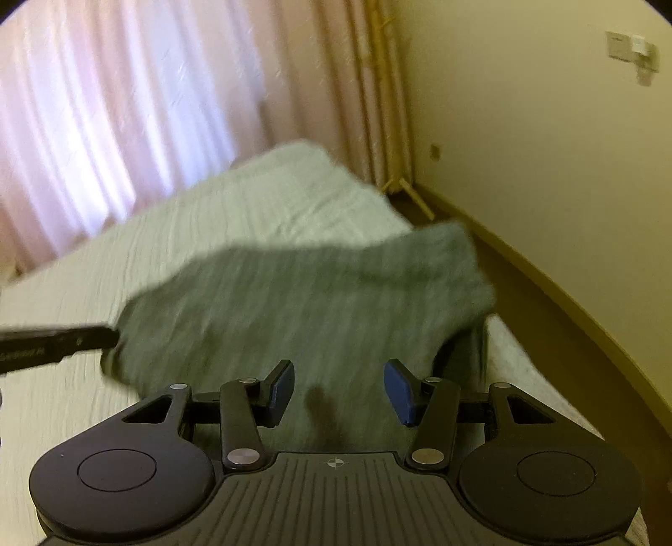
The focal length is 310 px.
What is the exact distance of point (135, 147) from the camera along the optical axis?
3.811 feet

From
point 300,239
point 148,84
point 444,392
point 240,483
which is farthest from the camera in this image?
point 148,84

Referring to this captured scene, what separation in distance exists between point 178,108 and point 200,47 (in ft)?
1.05

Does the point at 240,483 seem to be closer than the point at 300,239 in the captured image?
Yes

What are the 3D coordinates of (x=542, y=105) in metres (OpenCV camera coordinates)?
(0.732, -0.653, 0.799)

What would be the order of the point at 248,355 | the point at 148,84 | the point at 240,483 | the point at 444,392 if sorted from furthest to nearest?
the point at 148,84
the point at 248,355
the point at 444,392
the point at 240,483

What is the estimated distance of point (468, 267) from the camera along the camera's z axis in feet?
0.71

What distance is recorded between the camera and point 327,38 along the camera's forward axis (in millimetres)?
1193

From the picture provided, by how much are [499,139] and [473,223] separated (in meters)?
0.51

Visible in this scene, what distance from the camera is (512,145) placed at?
3.418ft

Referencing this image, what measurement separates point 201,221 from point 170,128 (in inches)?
34.59

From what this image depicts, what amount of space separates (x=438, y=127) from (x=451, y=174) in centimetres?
26.9

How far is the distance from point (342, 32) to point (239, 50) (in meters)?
0.51

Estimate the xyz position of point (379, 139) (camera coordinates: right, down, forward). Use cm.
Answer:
(23.0, -83.4, 160.6)

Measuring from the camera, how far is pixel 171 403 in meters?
0.08

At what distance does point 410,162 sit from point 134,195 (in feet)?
5.20

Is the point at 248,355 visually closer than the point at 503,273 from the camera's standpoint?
Yes

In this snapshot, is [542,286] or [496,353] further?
[542,286]

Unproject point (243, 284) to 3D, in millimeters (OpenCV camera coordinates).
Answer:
(-81, -3, 256)

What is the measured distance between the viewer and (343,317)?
0.21 metres

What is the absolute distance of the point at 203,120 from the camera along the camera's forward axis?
1233 mm

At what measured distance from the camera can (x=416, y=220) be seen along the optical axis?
175.5 centimetres

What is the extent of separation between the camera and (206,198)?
0.82m
